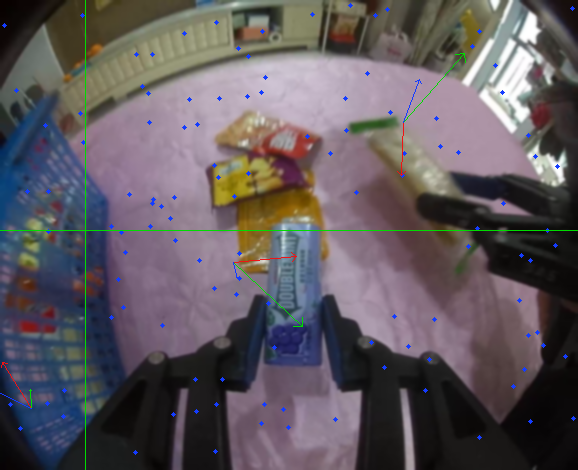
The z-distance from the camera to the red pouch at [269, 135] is 182 millimeters.
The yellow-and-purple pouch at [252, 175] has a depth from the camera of 162 millimeters.
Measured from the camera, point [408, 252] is 164 millimeters away.
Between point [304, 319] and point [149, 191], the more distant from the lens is point [149, 191].
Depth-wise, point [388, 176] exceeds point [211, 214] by 27 millimeters.
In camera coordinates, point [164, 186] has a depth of 170 millimeters.
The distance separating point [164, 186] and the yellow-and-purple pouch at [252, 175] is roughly 84 millimeters.
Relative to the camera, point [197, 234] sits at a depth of 157 millimeters.
